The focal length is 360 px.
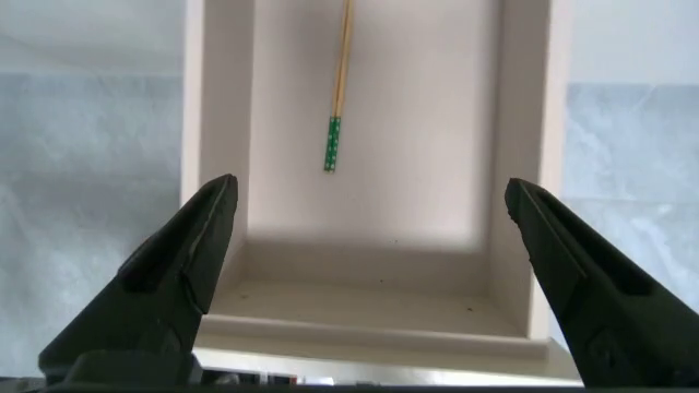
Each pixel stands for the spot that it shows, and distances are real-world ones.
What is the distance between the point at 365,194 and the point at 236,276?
19.1cm

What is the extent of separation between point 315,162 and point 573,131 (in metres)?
0.614

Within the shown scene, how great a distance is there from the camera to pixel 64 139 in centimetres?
89.4

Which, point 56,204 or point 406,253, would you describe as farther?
point 56,204

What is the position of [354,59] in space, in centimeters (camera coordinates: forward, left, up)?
(44.7, -0.8, 17.0)

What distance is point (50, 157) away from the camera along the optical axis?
35.55 inches

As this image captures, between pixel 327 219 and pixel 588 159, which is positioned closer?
pixel 327 219

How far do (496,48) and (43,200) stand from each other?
1.097m

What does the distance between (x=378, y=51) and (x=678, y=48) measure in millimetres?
507

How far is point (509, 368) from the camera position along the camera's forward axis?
292 millimetres

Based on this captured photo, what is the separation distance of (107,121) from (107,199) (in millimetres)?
193

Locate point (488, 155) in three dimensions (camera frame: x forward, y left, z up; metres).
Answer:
(0.437, -0.172, 0.049)

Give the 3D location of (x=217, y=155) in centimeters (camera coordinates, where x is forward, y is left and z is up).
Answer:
(37.7, 13.7, 4.2)

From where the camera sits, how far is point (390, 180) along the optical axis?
0.454m

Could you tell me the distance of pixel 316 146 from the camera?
460 millimetres

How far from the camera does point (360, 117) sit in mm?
451

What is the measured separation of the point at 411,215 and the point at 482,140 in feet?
0.417

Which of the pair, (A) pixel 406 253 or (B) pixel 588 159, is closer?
(A) pixel 406 253

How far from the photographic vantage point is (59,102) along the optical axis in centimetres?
88.5

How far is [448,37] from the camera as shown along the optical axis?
43.2 cm

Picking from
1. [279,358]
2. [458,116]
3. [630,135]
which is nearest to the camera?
[279,358]

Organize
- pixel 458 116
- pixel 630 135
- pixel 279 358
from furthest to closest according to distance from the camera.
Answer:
pixel 630 135
pixel 458 116
pixel 279 358

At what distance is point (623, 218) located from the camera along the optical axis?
30.24 inches
